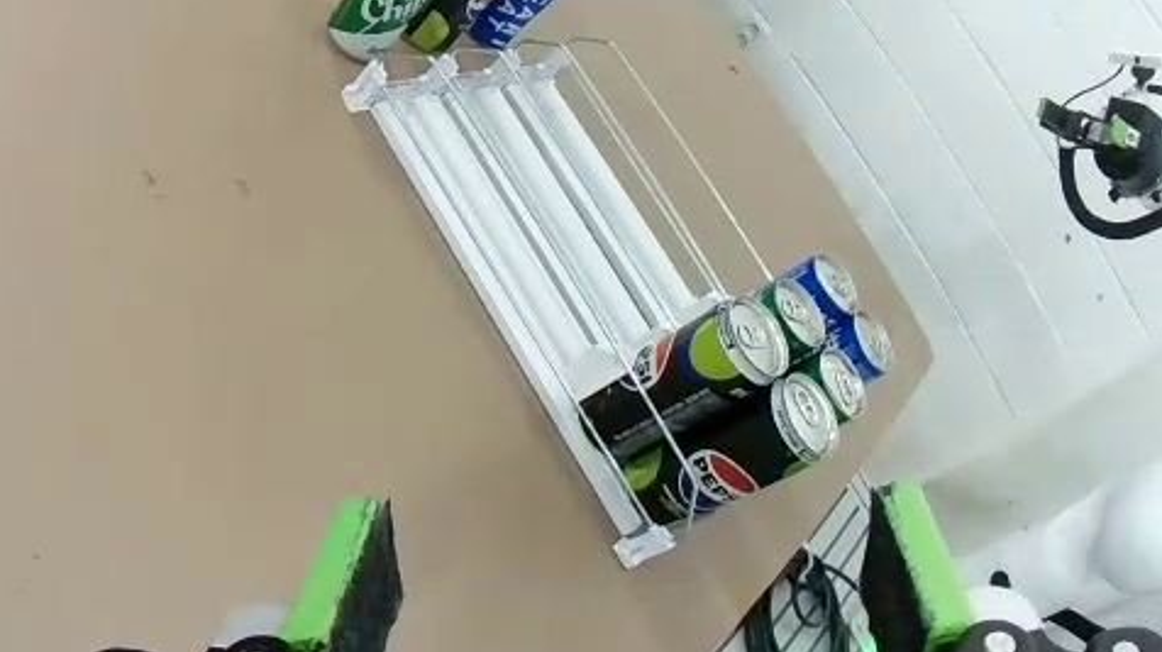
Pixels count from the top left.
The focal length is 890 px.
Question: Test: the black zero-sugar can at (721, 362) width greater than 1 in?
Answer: yes

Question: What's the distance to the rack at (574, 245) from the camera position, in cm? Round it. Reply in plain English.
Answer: The camera is separated from the rack at (574, 245) by 67 cm.

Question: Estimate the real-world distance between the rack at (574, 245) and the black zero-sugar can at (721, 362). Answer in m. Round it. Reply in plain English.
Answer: The distance of the rack at (574, 245) from the black zero-sugar can at (721, 362) is about 0.21 m.

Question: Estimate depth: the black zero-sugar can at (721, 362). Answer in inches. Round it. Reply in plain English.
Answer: The black zero-sugar can at (721, 362) has a depth from the camera of 19 in.

